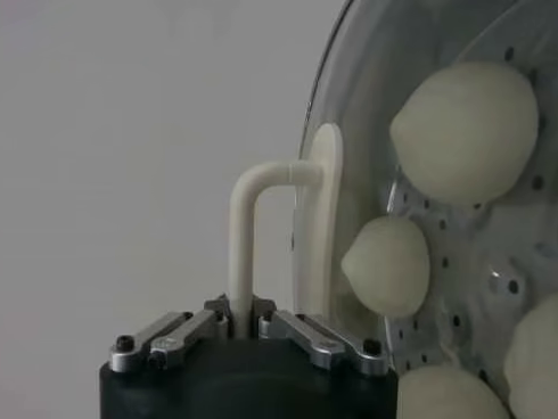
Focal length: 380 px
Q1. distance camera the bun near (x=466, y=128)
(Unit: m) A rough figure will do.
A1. 0.17 meters

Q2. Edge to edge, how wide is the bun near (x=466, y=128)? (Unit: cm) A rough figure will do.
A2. 6 centimeters

